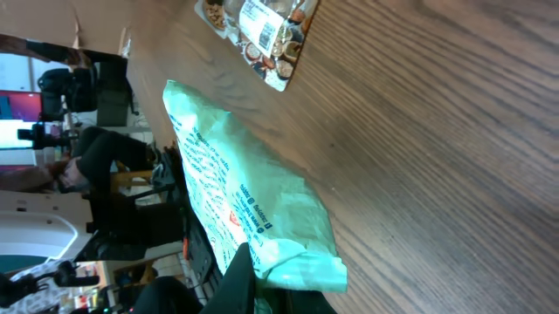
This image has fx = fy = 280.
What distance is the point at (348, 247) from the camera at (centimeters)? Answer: 23.9cm
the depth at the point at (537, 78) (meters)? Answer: 0.143m
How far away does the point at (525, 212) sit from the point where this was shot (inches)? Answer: 5.9in
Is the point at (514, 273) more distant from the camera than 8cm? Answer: yes
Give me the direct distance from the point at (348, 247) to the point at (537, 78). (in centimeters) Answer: 16.8cm
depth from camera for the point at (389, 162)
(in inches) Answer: 8.2in
